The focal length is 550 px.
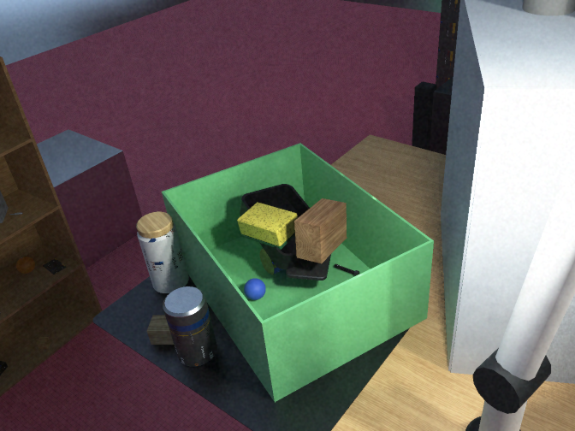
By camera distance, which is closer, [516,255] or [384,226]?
[516,255]

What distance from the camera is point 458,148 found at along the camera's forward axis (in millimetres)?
852

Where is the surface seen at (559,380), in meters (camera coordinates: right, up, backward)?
(0.407, -0.247, -0.818)

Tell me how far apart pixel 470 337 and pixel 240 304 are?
0.34 meters

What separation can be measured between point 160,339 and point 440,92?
1.85 meters

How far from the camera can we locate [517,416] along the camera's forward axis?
65.2 cm

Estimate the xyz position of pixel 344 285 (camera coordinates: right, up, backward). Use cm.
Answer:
(8.1, -9.9, -78.8)

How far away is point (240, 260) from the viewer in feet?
3.65

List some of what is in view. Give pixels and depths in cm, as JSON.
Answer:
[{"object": "sponge", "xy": [268, 225], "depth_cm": 94.5}, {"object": "ball", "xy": [254, 289], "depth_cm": 99.1}, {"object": "can", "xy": [190, 326], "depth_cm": 85.0}, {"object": "jar", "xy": [162, 251], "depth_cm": 99.1}]

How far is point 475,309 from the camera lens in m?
0.77

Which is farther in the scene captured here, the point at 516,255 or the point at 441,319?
the point at 441,319

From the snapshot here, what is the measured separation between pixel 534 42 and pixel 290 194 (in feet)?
1.72

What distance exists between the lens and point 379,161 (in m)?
1.39

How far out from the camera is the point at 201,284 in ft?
3.32

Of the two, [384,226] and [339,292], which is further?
[384,226]

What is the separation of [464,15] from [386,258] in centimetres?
42.1

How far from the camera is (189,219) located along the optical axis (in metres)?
1.09

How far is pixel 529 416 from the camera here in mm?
781
